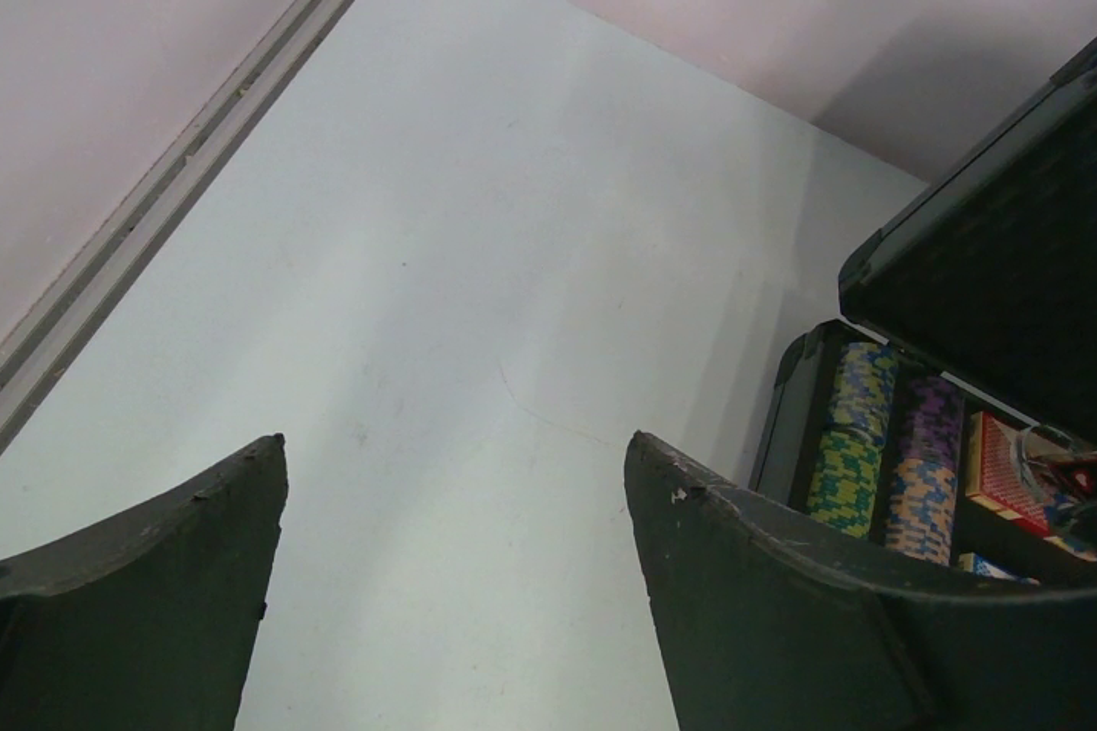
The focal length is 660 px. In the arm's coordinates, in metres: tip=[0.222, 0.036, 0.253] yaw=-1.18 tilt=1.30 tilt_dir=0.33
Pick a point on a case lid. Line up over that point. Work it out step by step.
Case lid: at (972, 282)
Where the gripper would land: (370, 580)
Gap right in the image: about 0.359 m
Gap up in the image: about 0.171 m
Image right, in the arm's axes = (cos(yaw), sin(yaw)) = (cos(-1.18), sin(-1.18)) = (0.381, -0.925)
Image up, in the arm's axes = (-sin(yaw), cos(yaw)) = (0.925, 0.381)
Move = gap right * image right + gap up * image up = 0.359 * (0.381, -0.925) + 0.171 * (0.925, 0.381) = (0.295, -0.267) m
New position = tip + move = (0.222, 0.036) + (0.295, -0.267) = (0.517, -0.231) m
Length of the move = sqrt(0.295^2 + (-0.267)^2) = 0.398 m
Already lined up (within 0.02 m)? 0.398 >= 0.02, so no
